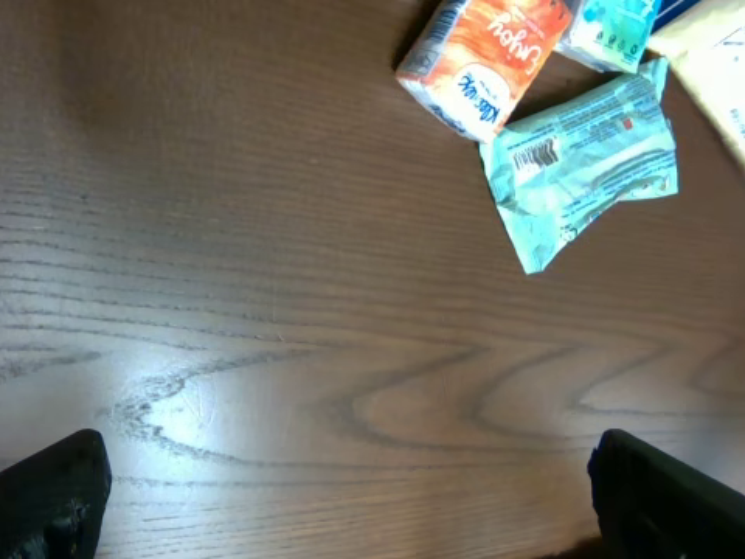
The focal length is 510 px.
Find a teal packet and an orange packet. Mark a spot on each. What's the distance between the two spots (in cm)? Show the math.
Teal packet: pixel (581, 157), depth ≈ 26.0 cm
Orange packet: pixel (485, 45), depth ≈ 21.8 cm
Offset in the image plane ≈ 7.3 cm
Depth offset = 26.0 - 21.8 = 4.2 cm
Distance = √(offset in the image plane² + depth offset²) = √(7.3² + 4.2²) = 8.4 cm
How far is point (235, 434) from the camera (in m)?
0.270
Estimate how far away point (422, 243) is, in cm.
27.6
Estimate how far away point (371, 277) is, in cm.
27.1
